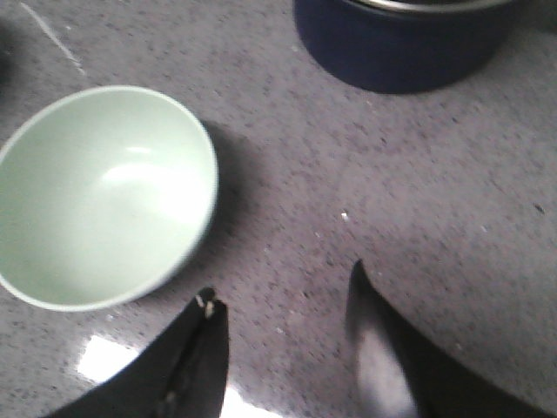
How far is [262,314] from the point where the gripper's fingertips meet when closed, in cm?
15.1

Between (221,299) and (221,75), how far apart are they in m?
0.165

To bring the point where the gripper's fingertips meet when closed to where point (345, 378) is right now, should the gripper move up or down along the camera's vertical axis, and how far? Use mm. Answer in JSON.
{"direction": "down", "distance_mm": 70}

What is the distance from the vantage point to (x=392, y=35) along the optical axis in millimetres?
237

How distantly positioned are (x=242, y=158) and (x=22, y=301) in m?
0.170

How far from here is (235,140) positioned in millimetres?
304

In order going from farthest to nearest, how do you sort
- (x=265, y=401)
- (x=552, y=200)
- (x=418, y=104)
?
(x=418, y=104) → (x=552, y=200) → (x=265, y=401)

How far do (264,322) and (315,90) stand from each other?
0.166 meters

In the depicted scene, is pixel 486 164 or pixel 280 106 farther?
pixel 280 106

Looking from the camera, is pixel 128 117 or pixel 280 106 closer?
pixel 128 117

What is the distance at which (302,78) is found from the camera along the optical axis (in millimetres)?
316

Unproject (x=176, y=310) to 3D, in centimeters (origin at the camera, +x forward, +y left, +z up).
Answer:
(26.8, 6.2, -7.0)

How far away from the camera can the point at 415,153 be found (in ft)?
0.944

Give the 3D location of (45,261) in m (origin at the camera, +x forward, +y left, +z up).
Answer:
(0.254, 0.135, -0.037)

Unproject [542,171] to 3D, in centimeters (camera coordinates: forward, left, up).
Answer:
(27.6, -17.0, 1.8)

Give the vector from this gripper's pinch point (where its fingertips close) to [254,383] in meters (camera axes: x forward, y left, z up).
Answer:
(0.133, 0.015, -0.075)

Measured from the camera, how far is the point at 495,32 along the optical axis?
0.821ft

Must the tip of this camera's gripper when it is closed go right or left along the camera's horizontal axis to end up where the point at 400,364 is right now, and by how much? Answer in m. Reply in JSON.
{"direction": "right", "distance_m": 0.019}

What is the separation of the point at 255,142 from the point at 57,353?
0.604 ft

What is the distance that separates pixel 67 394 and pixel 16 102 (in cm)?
21.7

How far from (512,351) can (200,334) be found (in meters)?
0.222

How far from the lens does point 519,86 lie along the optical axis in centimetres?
29.8

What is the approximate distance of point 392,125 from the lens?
0.296 meters

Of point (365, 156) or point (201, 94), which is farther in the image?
point (201, 94)

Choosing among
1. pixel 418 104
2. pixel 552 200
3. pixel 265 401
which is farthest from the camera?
pixel 418 104

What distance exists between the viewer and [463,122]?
29.2 cm

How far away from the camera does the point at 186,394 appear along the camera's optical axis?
0.076 m
